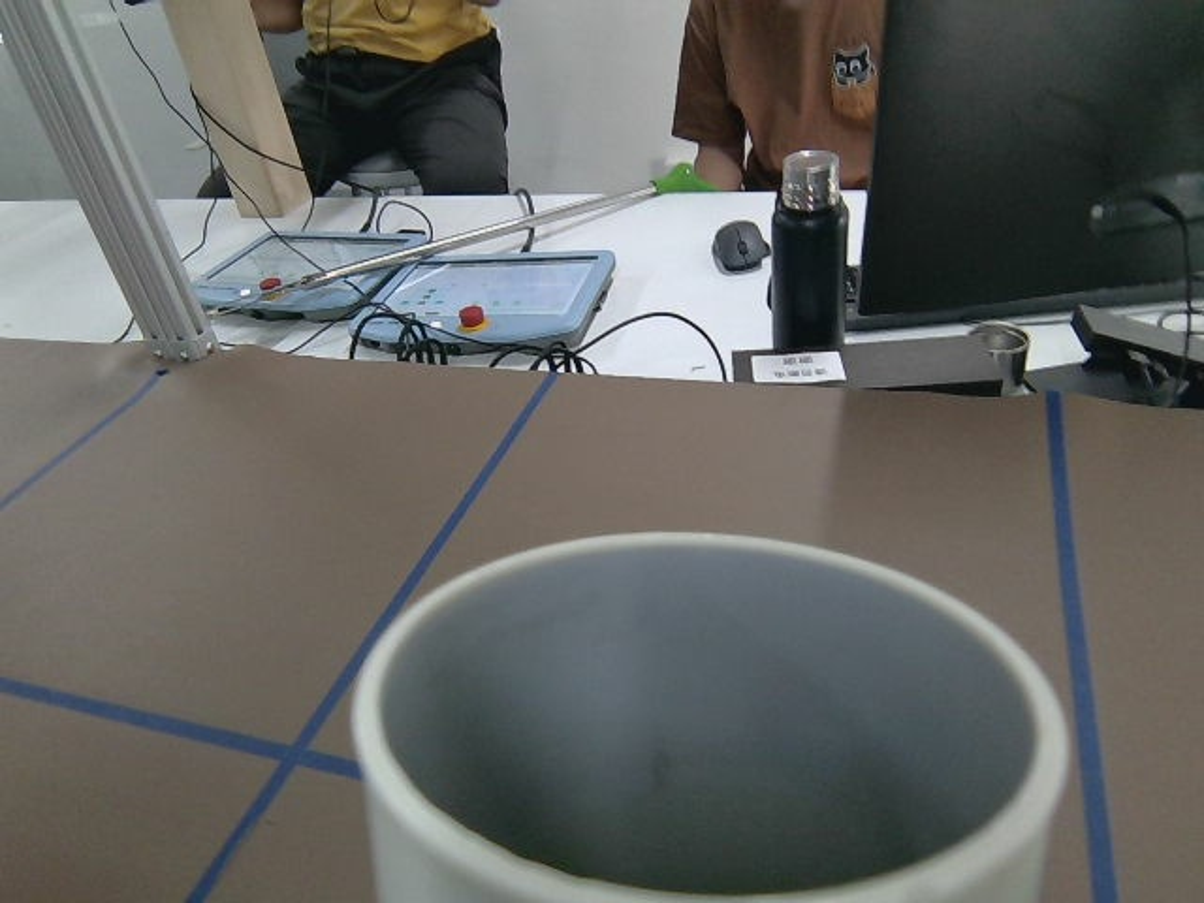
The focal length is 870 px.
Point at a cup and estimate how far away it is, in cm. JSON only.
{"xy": [642, 715], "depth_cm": 14.8}
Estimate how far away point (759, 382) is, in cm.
78.1
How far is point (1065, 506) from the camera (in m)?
0.558
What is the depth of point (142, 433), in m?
0.780
